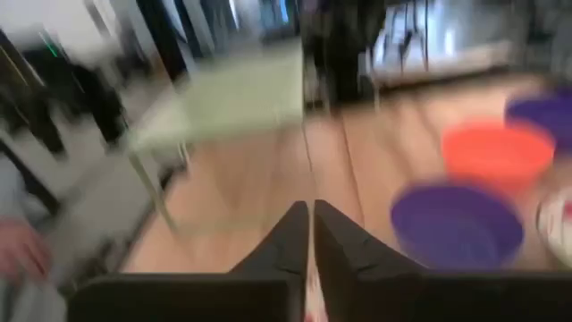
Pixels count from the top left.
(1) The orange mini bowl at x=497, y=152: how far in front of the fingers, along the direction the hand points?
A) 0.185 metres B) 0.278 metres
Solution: B
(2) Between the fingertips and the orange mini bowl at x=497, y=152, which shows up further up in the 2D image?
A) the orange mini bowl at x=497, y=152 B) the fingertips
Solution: A
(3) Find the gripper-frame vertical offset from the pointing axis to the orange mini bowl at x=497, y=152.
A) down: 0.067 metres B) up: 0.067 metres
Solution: A
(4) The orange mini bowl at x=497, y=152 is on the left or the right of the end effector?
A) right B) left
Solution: A
